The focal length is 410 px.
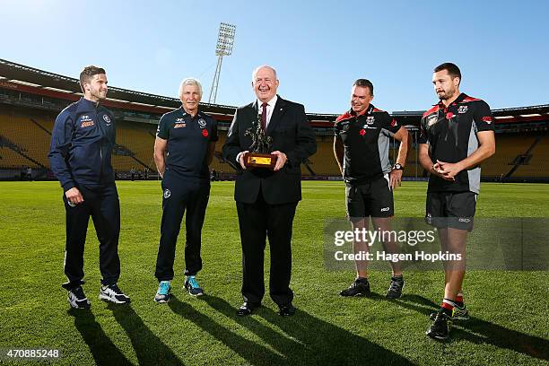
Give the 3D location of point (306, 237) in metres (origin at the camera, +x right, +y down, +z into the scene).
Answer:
(0.56, 0.95, 7.25)

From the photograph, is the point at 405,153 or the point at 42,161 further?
the point at 42,161

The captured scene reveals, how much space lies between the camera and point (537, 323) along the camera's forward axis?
326 centimetres

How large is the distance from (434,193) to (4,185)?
28.2m

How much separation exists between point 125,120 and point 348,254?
48.6m

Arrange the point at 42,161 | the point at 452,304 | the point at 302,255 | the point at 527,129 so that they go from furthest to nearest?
the point at 527,129 → the point at 42,161 → the point at 302,255 → the point at 452,304

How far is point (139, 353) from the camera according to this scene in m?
2.68

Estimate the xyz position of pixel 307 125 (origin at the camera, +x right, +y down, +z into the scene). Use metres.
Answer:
(0.28, -0.50, 3.56)

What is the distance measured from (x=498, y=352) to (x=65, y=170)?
3638 mm

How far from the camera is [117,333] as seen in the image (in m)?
3.02

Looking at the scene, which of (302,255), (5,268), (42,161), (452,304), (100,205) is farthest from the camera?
(42,161)

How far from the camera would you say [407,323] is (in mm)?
3271

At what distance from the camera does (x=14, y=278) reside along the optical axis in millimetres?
4465

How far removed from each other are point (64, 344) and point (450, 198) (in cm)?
303

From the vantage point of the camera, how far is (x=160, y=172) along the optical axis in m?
4.23

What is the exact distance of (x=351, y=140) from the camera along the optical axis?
4250 millimetres

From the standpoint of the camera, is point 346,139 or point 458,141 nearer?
point 458,141

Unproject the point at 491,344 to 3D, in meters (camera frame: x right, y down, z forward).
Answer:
(1.50, 1.12, 2.86)

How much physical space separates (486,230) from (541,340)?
6.14 m

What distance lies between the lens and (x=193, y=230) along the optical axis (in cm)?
417

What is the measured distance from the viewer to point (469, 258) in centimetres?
578

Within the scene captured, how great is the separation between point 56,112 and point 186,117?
46144mm
